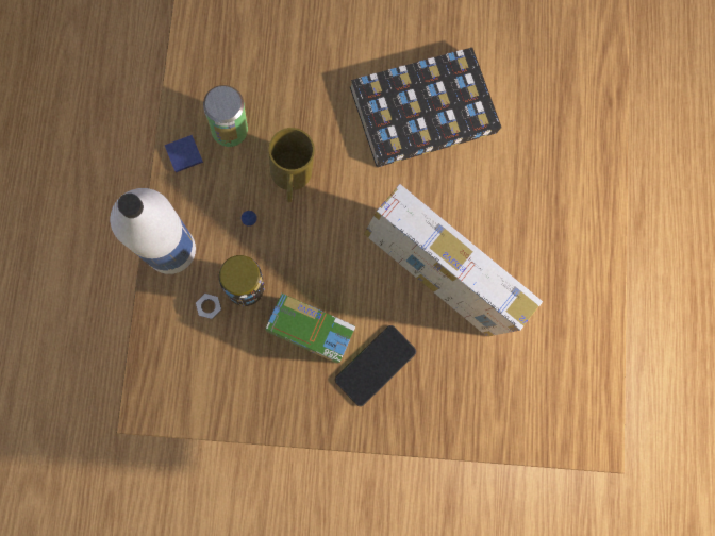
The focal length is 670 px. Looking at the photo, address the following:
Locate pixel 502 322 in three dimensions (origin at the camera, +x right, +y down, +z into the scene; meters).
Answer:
(0.226, 0.085, 1.057)

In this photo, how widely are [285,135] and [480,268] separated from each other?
390 mm

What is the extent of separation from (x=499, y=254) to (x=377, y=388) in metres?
0.327

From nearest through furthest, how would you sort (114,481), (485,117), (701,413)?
1. (485,117)
2. (114,481)
3. (701,413)

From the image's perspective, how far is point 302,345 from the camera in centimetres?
108.3

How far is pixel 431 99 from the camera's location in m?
1.221

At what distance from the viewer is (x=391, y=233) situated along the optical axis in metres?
1.077

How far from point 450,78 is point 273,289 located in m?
0.501

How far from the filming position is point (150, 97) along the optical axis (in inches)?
83.42

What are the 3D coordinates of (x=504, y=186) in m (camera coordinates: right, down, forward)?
(0.270, -0.149, 1.242)

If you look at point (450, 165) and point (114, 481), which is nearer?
point (450, 165)

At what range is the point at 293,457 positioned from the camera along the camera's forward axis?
78.32 inches

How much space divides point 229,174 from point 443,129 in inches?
15.46

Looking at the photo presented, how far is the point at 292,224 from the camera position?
1.189 m

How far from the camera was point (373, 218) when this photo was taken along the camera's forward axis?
1.074m

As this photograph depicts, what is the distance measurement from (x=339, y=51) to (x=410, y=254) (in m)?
0.427

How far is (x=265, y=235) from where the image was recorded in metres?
1.181

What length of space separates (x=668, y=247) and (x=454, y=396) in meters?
1.374

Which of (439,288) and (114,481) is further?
(114,481)

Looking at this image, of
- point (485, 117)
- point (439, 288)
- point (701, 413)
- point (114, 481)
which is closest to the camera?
point (439, 288)

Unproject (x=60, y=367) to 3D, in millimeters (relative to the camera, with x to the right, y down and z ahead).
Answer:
(-884, 296, 1959)

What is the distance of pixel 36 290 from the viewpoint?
1987mm

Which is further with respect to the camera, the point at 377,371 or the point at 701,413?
the point at 701,413
